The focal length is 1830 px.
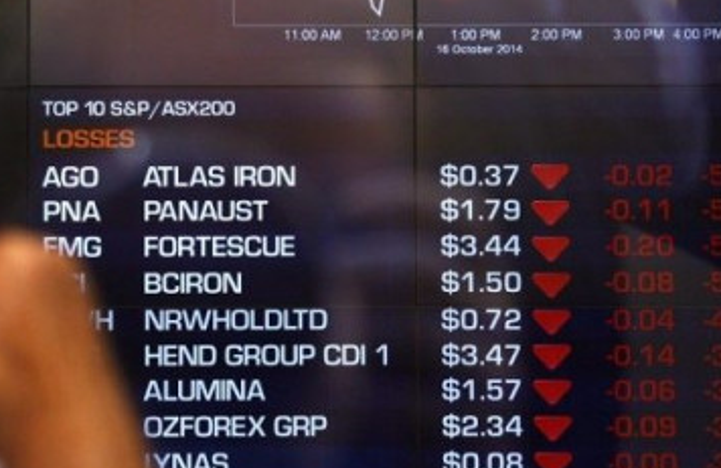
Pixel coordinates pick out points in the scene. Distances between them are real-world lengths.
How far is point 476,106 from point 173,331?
76cm

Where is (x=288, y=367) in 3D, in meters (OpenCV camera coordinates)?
(-0.14, 0.27, 3.67)

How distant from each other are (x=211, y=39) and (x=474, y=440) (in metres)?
0.96

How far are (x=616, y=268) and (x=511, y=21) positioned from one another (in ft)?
1.78

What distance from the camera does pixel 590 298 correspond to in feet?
12.2

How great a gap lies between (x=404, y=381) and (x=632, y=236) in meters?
0.55

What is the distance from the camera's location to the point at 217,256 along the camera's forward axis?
3.67m

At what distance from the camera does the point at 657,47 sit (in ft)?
12.1

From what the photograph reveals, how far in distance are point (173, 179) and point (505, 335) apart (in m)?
0.74

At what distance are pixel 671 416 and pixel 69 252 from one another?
1256 mm

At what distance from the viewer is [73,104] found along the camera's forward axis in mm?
3622

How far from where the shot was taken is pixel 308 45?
3.64 m

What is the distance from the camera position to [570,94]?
145 inches

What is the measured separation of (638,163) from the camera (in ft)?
12.2

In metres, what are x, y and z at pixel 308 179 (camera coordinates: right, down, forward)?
(-0.10, -0.11, 3.65)

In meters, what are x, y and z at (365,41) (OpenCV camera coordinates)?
(0.01, -0.38, 3.65)

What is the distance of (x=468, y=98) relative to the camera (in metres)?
3.67

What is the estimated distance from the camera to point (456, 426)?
3.71 meters
